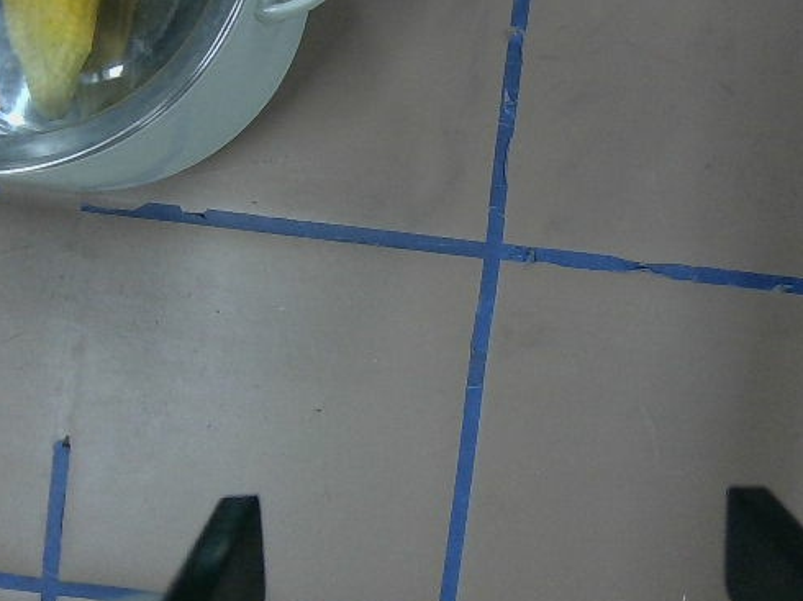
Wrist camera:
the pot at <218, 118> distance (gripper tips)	10.6 inches
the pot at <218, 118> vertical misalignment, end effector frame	3.6 inches up
